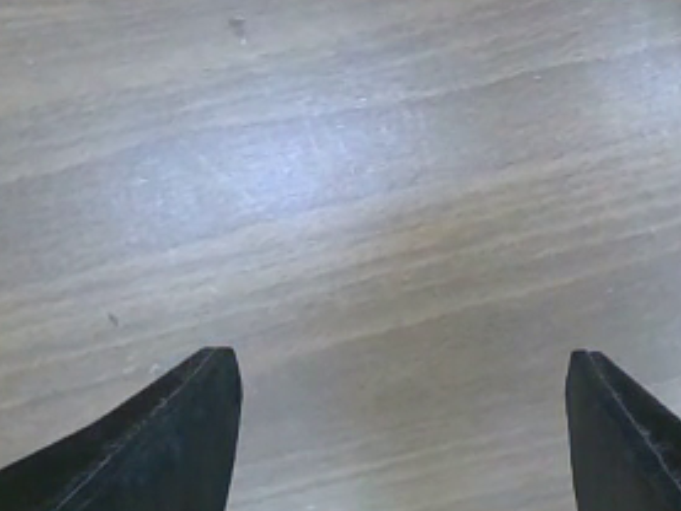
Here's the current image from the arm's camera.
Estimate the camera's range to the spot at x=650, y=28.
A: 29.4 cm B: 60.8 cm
A
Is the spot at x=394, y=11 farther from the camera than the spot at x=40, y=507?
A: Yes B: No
A
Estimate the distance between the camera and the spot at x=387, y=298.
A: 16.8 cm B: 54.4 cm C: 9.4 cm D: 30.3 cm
D
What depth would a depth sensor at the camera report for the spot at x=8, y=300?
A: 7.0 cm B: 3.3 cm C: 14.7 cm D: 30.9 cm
D
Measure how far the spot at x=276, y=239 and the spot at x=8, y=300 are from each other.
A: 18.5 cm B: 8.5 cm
B
